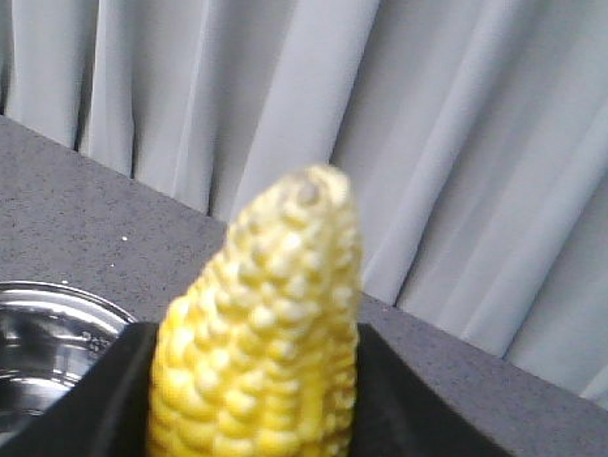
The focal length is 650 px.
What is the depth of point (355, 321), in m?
0.10
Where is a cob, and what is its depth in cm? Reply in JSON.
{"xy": [253, 372], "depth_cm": 9.3}
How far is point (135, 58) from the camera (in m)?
0.75
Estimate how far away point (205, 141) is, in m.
0.75
